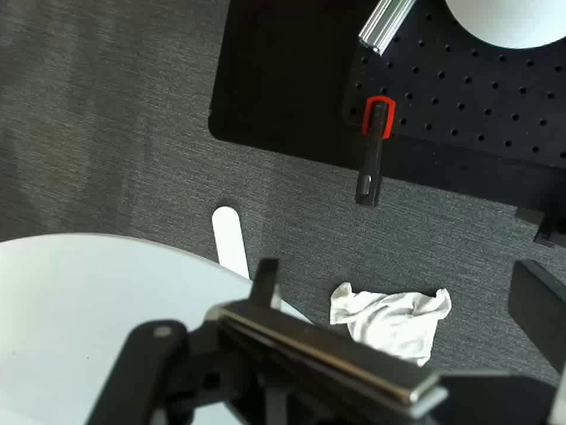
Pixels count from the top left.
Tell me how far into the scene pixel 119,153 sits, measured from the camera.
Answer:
1426 millimeters.
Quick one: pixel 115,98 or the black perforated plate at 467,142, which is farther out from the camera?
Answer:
Pixel 115,98.
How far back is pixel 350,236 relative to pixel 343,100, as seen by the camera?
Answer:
804 millimeters.
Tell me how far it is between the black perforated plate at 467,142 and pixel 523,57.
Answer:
93 millimeters.
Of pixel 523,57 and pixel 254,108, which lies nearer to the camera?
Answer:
Pixel 523,57.
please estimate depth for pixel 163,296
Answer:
568 millimeters.
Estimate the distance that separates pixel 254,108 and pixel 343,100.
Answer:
105 millimeters.
